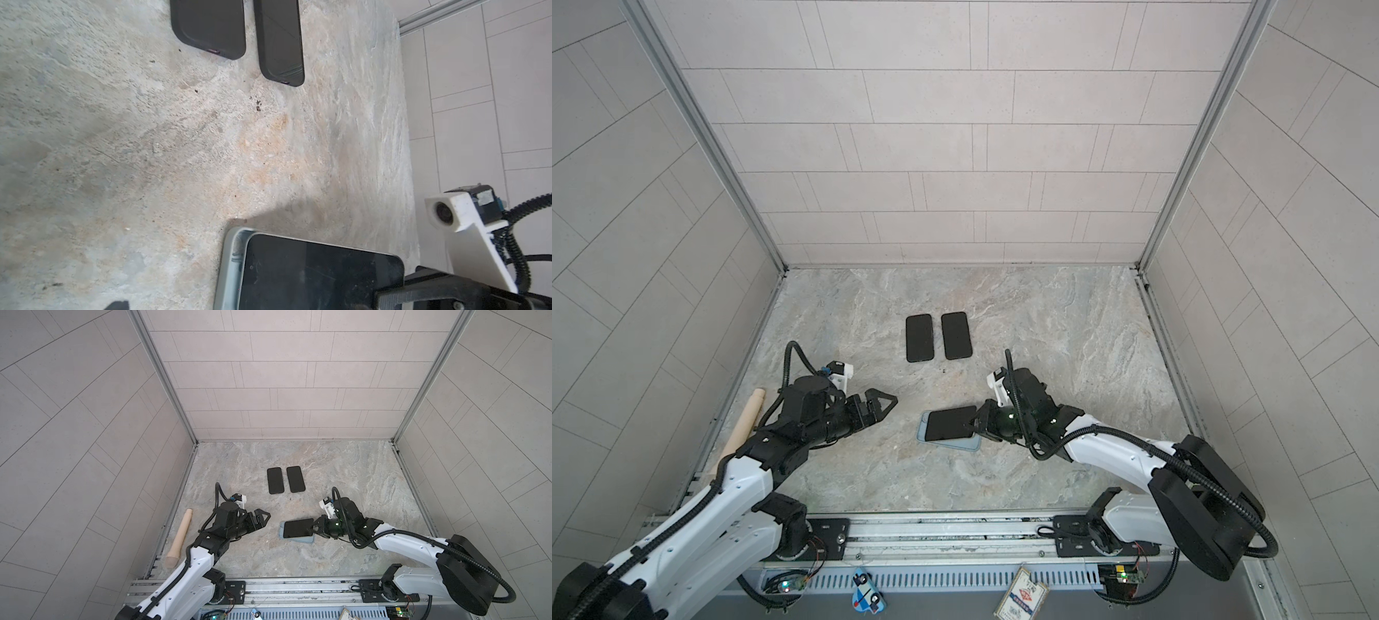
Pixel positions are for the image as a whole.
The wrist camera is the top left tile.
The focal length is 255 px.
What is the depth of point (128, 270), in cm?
16.1
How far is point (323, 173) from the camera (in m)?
0.344
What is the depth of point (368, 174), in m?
0.457
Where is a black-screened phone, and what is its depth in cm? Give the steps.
Position in the image: (307, 280)
Endpoints: (242, 276), (373, 295)
Span in the image = sqrt((373 - 242)^2 + (295 - 276)^2) = 132 px
True span: about 12.3 cm
Distance from the camera = focal length * true span / span in the image = 255 * 12.3 / 132 = 23.8 cm
